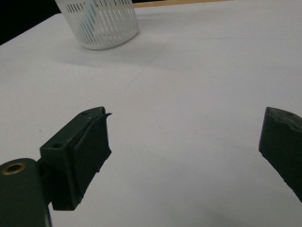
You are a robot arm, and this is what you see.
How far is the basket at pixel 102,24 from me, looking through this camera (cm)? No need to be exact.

33cm

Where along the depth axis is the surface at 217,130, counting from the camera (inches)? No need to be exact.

7in

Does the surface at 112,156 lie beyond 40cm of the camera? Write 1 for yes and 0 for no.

0

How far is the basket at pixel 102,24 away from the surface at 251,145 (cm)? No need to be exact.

29cm

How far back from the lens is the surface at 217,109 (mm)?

192mm

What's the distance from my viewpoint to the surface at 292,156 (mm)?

75mm

